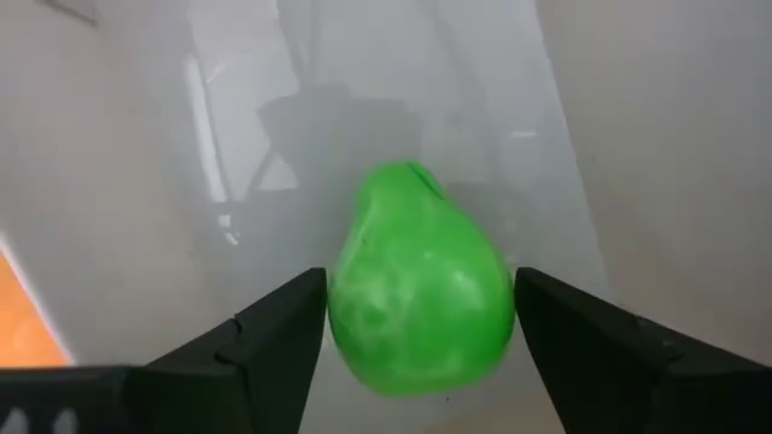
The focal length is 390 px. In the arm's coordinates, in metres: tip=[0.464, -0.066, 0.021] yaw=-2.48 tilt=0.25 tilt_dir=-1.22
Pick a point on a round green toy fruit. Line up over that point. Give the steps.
Round green toy fruit: pixel (416, 294)
Spot straight below the gripper: (425, 288)
Gap right in the picture: about -0.006 m
Gap up in the picture: about 0.006 m
Picture right, in the arm's axes = (cos(yaw), sin(yaw)) = (cos(-2.48), sin(-2.48)) = (-0.789, -0.614)
Picture up, in the arm's axes = (-sin(yaw), cos(yaw)) = (0.614, -0.789)
Move = gap right * picture right + gap up * picture up = -0.006 * (-0.789, -0.614) + 0.006 * (0.614, -0.789) = (0.008, -0.001) m
Target = tip + move = (0.464, -0.066) + (0.008, -0.001) = (0.472, -0.067) m
Length of the move = sqrt(0.008^2 + (-0.001)^2) = 0.008 m
Lined up before the move (within 0.02 m)? 0.008 < 0.02, so yes
